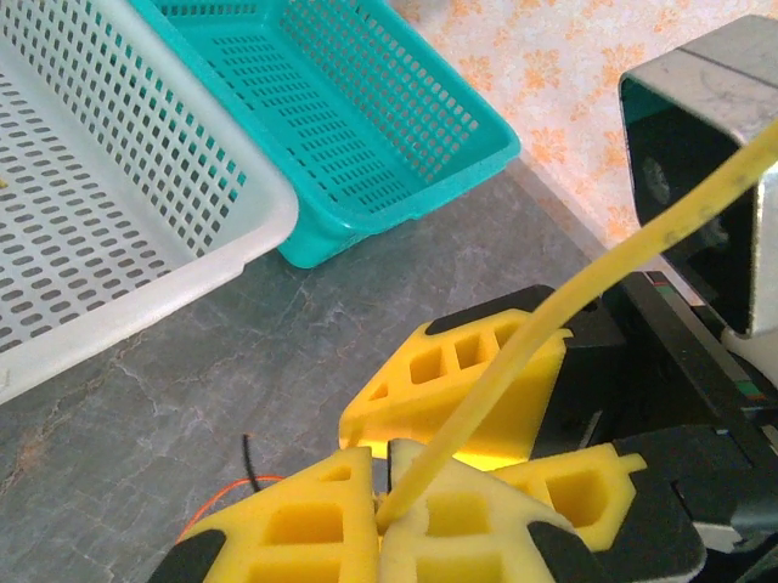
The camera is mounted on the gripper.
**Robot gripper fingers open to 9 cm: is the orange fleck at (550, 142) too wide to fit between them?
A. Yes
B. No**
B. No

**Measured against the teal basket at (379, 134), does the orange fleck sit left or right in the frame?
A. right
B. left**
A. right

**Work out the camera-relative left/right, up/down and forward/back move that takes the white basket at (139, 199) to the spot where the orange fleck at (550, 142) is.
A. right 39.4 cm / up 13.3 cm / forward 29.3 cm
B. left 39.4 cm / down 13.3 cm / forward 29.3 cm
C. left 39.4 cm / up 13.3 cm / forward 29.3 cm
D. right 39.4 cm / down 13.3 cm / forward 29.3 cm**
A. right 39.4 cm / up 13.3 cm / forward 29.3 cm

**The teal basket at (379, 134) is fixed in place. Closer to the camera or farther from it: which way does the white basket at (139, 199) have to go to reach it?
A. farther
B. closer**
A. farther

